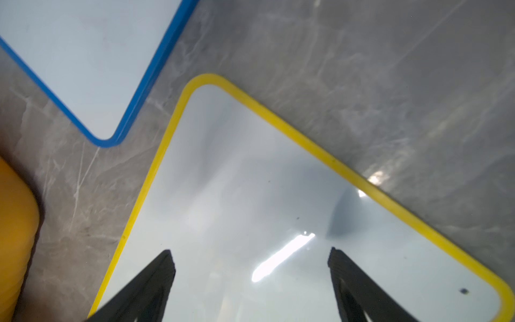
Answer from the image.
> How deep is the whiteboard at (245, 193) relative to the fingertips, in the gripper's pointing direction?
Approx. 0.035 meters
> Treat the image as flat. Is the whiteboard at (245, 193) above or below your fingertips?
Above
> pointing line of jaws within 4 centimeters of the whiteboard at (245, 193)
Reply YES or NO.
YES
